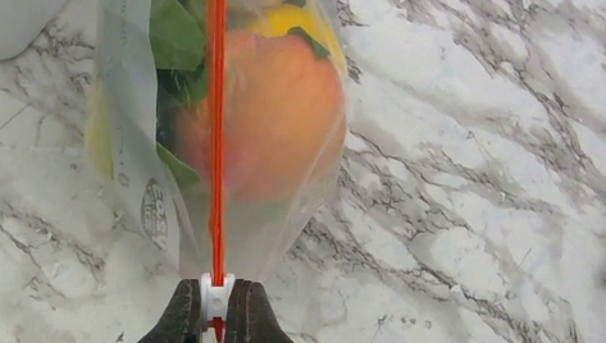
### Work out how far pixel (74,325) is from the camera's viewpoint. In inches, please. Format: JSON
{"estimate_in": 14.9}

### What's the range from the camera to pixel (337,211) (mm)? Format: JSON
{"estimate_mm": 444}

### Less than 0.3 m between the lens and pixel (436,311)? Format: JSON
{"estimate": false}

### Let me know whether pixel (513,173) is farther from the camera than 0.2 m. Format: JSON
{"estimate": true}

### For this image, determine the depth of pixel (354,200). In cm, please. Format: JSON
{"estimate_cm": 45.0}

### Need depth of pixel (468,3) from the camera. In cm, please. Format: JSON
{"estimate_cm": 53.7}

